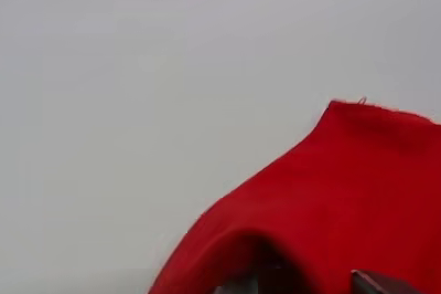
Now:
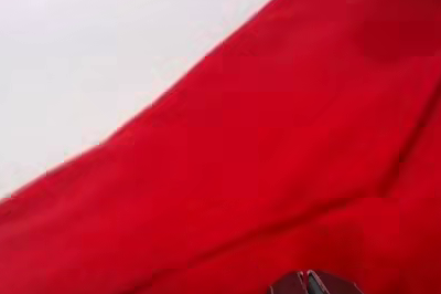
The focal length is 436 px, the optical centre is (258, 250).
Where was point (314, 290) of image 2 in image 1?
on the gripper
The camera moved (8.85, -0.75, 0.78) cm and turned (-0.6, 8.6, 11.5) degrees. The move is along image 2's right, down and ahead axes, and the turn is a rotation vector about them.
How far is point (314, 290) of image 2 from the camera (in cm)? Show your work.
Match in image 1: it moves with the camera, so can't triangulate
Depth by eye ≈ 7.9 cm
